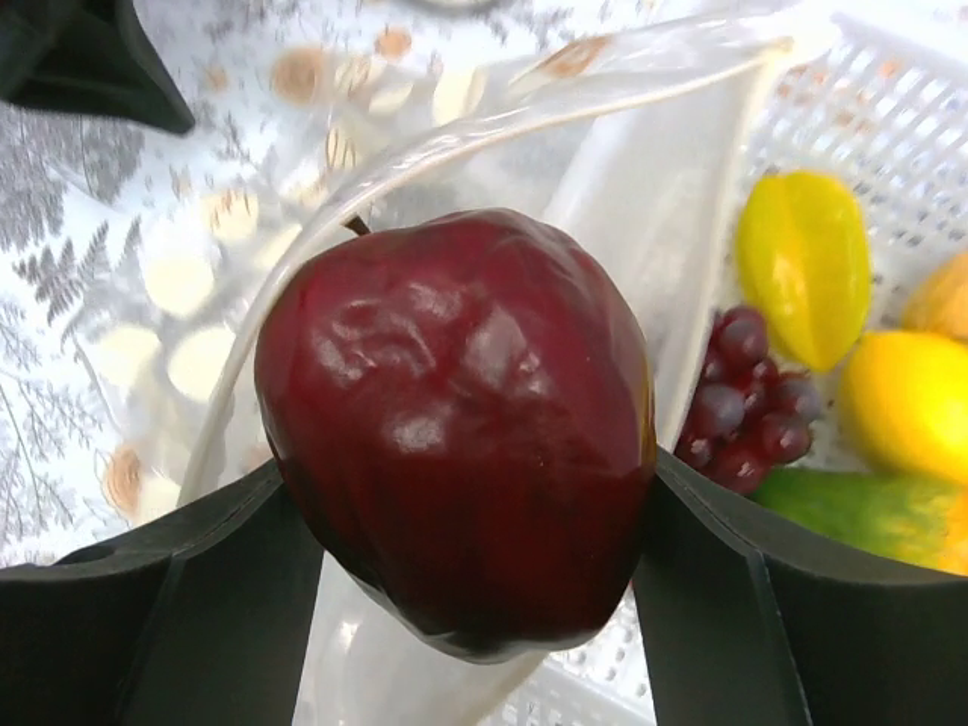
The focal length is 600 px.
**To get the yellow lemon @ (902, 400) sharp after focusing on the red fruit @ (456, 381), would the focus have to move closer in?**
no

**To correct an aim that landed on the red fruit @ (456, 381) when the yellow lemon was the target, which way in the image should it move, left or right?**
right

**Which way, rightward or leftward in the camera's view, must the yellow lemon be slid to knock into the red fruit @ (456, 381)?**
leftward

